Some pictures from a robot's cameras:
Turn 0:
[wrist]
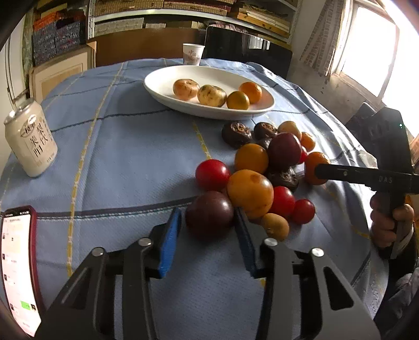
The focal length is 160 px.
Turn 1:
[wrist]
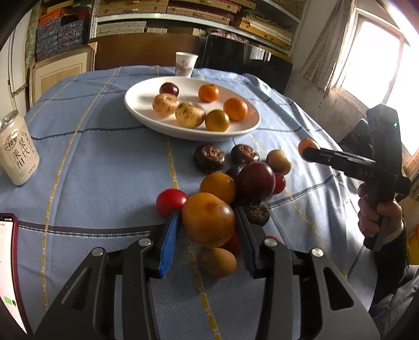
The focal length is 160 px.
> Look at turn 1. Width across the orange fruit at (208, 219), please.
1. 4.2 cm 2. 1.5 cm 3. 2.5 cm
1.
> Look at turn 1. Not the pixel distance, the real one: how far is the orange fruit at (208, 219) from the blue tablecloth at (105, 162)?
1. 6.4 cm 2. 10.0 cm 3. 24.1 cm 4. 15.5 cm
4.
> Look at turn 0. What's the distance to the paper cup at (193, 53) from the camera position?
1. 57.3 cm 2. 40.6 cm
2.
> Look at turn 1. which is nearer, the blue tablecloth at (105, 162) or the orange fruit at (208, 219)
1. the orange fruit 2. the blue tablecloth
1.
